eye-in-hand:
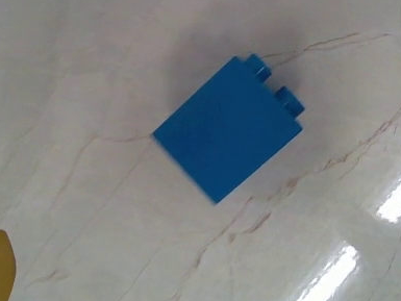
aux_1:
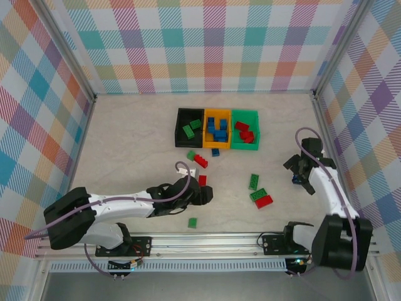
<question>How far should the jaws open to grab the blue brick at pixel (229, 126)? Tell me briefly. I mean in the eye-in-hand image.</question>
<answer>The blue brick at pixel (229, 126) measures 0.038 metres across.</answer>
